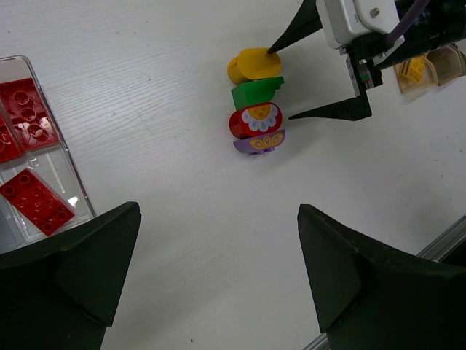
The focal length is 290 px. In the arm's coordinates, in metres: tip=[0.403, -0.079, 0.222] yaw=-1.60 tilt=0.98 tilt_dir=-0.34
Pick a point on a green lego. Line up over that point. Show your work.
Green lego: pixel (258, 91)
Where the gripper would land: (152, 196)
Offset right in the image ≈ 0.123 m
Offset up in the image ≈ 0.132 m
Image right, in the arm's axes = (cos(yaw), sin(yaw)) = (cos(-1.60), sin(-1.60)) = (-0.029, -1.000)
Image up, in the arm's axes = (-sin(yaw), cos(yaw)) = (1.000, -0.029)
Move = offset right × image right + offset up × image up = 0.123 × (-0.029, -1.000) + 0.132 × (1.000, -0.029) = (0.128, -0.127) m
New position = tip + move = (0.403, -0.079) + (0.128, -0.127) = (0.531, -0.206) m
Distance to move = √(0.128² + (-0.127)²) = 0.180 m
Lined up before moving (within 0.02 m)? 0.180 ≥ 0.02, so no
